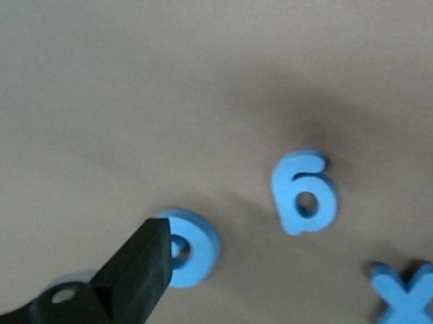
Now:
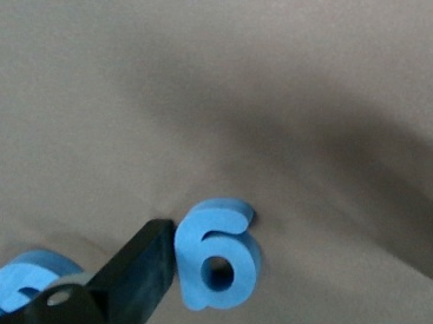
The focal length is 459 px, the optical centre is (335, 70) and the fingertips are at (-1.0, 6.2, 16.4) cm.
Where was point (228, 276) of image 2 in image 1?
[314, 206]
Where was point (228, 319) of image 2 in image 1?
[319, 240]
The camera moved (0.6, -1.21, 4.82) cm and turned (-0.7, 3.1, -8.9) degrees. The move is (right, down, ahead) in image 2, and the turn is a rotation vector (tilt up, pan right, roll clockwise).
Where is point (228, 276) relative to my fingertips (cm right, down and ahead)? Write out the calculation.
Same point in image 1: (314, 206)
Lens distortion: small
Corrected for the turn = (314, 206) rotated by (0.7, -3.1, 8.9) degrees = (269, 194)
Parallax in y = 194 - 276 = -82 px
Pixels from centre = 194 - 70 = 124 px
Depth = (focal length * move down - pixels from centre * move ahead) / parallax = (459 * (-1.21) - 124 * 4.82) / (-82) = (-555.39 - 597.68) / (-82) = -1153.07 / (-82) = 14.1 cm
Right of the camera = (x - centre x) * depth / focal length = (228 - 335) * 14.1 / 459 = -3.3 cm
Down from the camera = (y - centre y) * depth / focal length = (276 - 70) * 14.1 / 459 = 6.3 cm
Offset = (right, down, depth) - fingertips = (-3.3, 6.3, 14.1) - (-1.0, 6.2, 16.4) = (-2.3, 0.1, -2.3) cm
Is that point where the fingertips would close? maybe
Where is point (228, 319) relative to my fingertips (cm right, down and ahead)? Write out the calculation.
Same point in image 1: (319, 240)
Lens distortion: small
Corrected for the turn = (319, 240) rotated by (0.7, -3.1, 8.9) degrees = (269, 228)
Parallax in y = 228 - 319 = -91 px
Pixels from centre = 228 - 70 = 158 px
Depth = (focal length * move down - pixels from centre * move ahead) / parallax = (459 * (-1.21) - 158 * 4.82) / (-91) = (-555.39 - 761.56) / (-91) = -1316.95 / (-91) = 14.5 cm
Right of the camera = (x - centre x) * depth / focal length = (228 - 335) * 14.5 / 459 = -3.4 cm
Down from the camera = (y - centre y) * depth / focal length = (319 - 70) * 14.5 / 459 = 7.9 cm
Offset = (right, down, depth) - fingertips = (-3.4, 7.9, 14.5) - (-1.0, 6.2, 16.4) = (-2.4, 1.7, -1.9) cm
Is that point where the fingertips would close? maybe
